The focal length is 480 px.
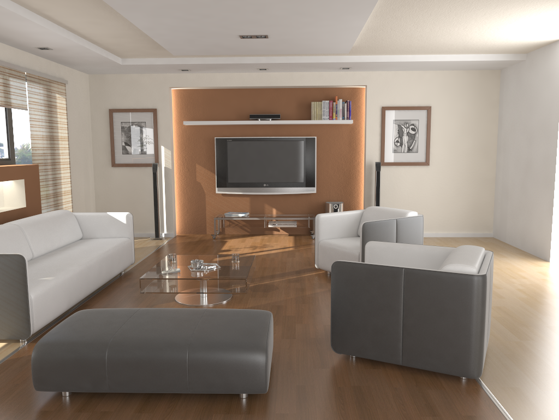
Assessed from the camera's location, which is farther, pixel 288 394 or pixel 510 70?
pixel 510 70

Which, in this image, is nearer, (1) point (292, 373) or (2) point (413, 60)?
(1) point (292, 373)

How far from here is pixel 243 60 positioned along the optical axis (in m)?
6.50

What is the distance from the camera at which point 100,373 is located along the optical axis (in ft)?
8.48

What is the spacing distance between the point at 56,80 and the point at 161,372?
16.6ft

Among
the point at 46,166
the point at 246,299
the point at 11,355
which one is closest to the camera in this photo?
the point at 11,355

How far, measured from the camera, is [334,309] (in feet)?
10.2

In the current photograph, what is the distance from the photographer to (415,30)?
5.11 m

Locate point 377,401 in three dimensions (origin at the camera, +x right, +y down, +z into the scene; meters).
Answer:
(0.53, 1.04, 2.63)

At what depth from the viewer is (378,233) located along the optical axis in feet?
15.7

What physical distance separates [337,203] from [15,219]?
172 inches

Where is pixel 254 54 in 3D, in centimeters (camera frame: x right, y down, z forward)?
(-30, -189, 590)

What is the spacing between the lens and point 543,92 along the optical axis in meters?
5.95

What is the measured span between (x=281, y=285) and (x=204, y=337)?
2.28m

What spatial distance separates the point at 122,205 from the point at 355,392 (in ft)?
19.0

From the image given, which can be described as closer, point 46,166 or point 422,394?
point 422,394

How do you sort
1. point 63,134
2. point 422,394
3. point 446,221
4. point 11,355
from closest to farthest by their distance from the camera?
point 422,394, point 11,355, point 63,134, point 446,221

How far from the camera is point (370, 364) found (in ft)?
10.1

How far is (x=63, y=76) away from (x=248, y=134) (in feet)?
9.03

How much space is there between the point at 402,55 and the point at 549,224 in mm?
2813

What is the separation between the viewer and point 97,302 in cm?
437

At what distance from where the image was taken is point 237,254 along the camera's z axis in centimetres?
463

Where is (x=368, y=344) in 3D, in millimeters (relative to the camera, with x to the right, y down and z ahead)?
(558, 841, 3027)
